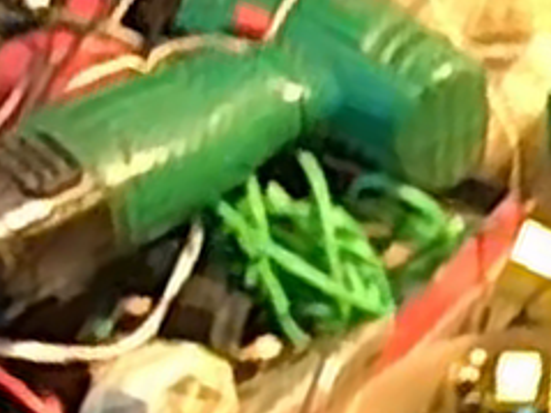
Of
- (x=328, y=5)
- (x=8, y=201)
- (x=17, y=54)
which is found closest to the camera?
(x=8, y=201)

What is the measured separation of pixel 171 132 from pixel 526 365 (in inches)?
5.11

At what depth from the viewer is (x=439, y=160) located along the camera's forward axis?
0.547m

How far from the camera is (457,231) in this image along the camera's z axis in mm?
569

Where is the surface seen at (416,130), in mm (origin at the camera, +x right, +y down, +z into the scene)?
(43, -24, 539)

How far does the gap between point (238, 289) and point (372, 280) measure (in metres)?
0.043

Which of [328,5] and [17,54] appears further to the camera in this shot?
[17,54]

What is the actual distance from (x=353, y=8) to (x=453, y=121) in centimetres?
5.0

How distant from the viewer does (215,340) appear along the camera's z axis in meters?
0.548

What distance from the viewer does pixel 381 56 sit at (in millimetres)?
550

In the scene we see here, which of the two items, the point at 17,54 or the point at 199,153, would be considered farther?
the point at 17,54

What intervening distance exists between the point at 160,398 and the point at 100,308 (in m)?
0.078

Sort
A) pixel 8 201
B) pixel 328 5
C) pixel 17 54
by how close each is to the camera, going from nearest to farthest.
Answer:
pixel 8 201 → pixel 328 5 → pixel 17 54

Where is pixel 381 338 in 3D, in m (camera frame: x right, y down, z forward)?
(0.033, 0.041, 0.539)

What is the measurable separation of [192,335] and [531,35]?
0.167 m

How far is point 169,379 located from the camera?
0.490 meters

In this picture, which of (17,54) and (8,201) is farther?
(17,54)

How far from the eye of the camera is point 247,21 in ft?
1.889

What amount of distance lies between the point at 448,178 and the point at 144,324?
106 mm

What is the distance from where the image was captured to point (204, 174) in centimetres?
52.9

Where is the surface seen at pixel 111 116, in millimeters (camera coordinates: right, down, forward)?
(-49, -27, 529)

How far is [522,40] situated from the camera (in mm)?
609

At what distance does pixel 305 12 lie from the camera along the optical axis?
1.830 ft
